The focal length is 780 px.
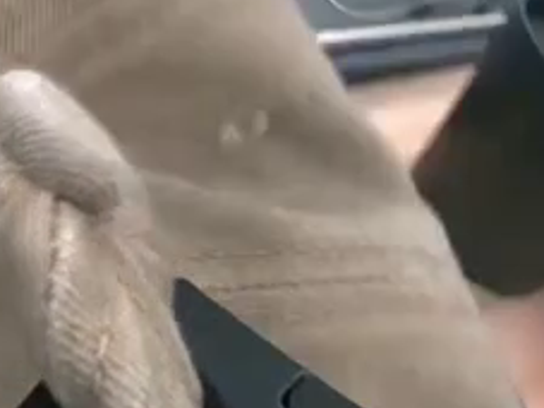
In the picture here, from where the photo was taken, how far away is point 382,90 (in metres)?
0.453

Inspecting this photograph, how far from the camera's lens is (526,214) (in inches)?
13.59

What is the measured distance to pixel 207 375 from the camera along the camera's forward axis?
0.254 ft

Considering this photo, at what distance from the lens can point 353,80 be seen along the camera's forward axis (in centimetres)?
43.6

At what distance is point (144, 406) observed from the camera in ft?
0.226

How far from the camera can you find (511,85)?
33.1 cm

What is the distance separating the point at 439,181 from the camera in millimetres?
373

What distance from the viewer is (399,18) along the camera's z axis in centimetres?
270.9

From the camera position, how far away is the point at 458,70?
0.512 metres
